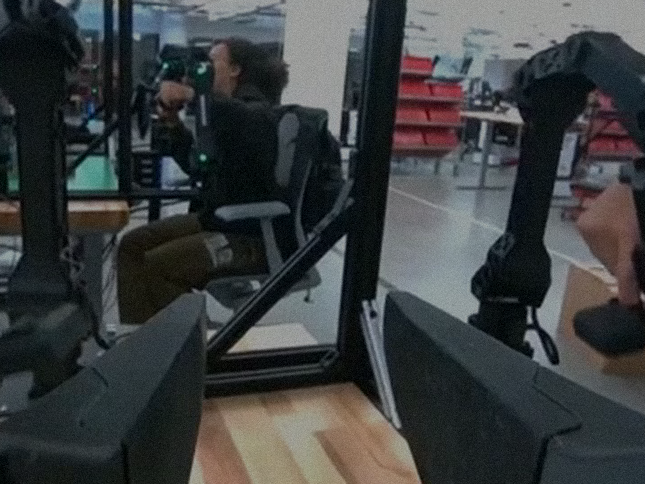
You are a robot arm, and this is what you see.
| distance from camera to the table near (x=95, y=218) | 149.3 cm |
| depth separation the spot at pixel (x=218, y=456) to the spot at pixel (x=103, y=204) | 97.2 cm |
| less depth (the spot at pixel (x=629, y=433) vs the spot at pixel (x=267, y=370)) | the spot at pixel (x=629, y=433) |
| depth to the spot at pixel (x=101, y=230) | 151.5 cm |
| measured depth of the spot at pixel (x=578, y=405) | 7.0 cm |
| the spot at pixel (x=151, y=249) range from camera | 194.6 cm |
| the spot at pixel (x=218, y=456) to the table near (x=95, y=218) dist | 107.8 cm |
